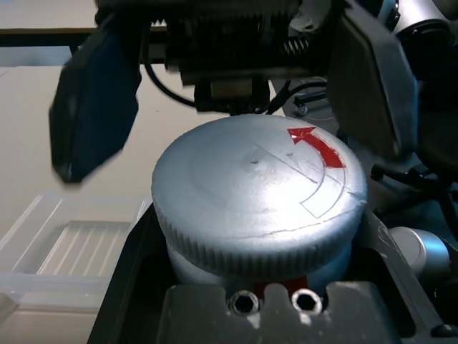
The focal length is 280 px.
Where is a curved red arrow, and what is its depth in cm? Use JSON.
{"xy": [299, 134], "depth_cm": 10.1}
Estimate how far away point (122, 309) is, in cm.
7.1
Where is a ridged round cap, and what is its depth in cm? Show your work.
Pixel: (260, 195)
Edges: (152, 184), (362, 209)
Size in the image = √((362 − 152)² + (209 − 184)²) = 211 px
True size ≈ 6.3 cm
Distance from the camera = focal length × true size / size in the image = 280 × 6.3 / 211 = 8.4 cm
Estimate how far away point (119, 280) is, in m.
0.079
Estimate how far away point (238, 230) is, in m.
0.075
